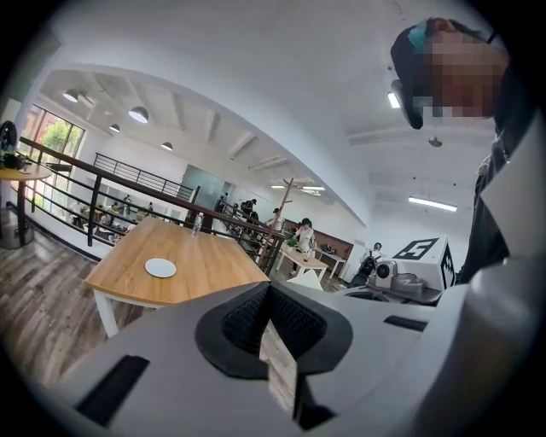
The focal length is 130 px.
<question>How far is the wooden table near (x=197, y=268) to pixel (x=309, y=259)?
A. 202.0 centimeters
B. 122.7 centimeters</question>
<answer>A</answer>
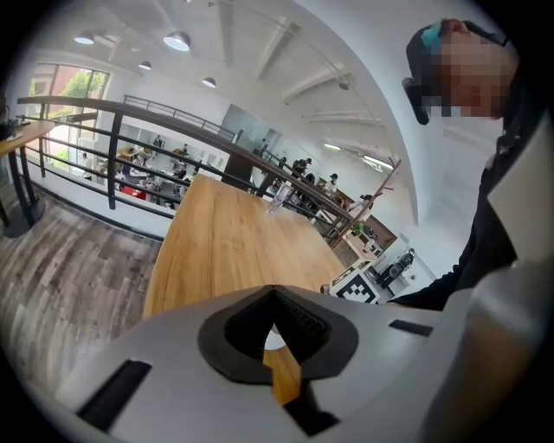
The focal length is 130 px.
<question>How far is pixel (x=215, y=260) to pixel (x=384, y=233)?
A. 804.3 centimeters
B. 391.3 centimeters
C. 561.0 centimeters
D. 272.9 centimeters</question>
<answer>C</answer>
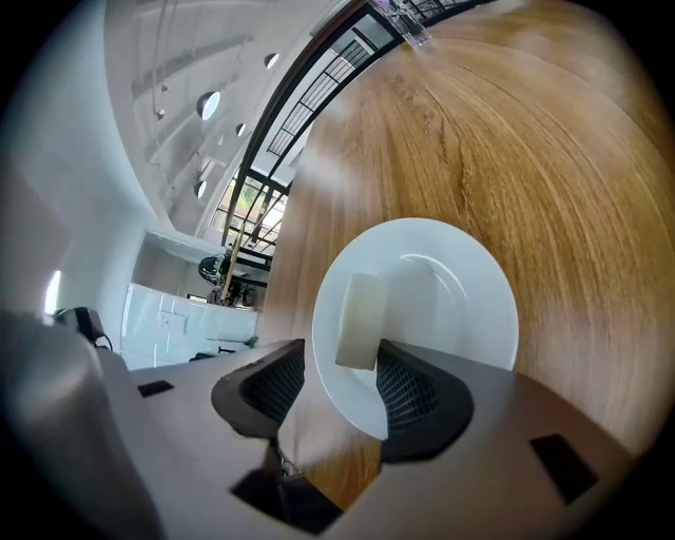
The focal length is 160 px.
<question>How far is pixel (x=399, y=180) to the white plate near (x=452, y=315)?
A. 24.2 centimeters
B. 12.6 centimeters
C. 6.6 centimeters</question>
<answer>B</answer>
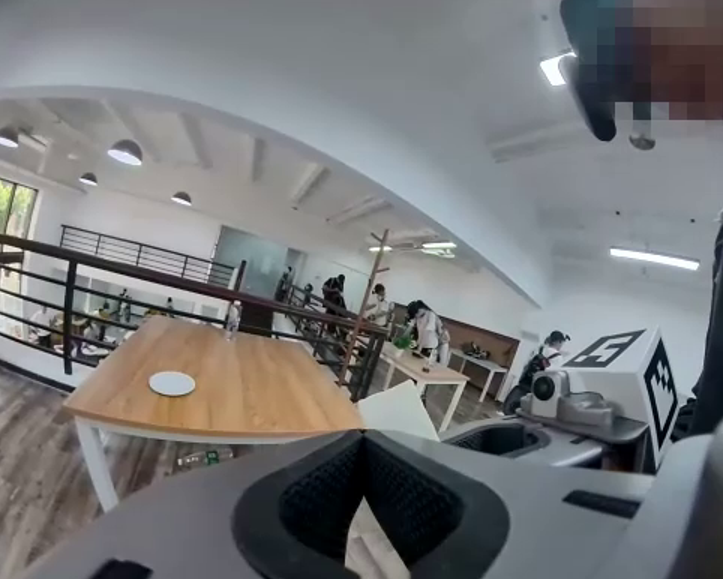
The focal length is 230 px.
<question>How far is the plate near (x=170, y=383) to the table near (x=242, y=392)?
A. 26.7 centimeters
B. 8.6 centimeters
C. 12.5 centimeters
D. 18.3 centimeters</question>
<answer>A</answer>
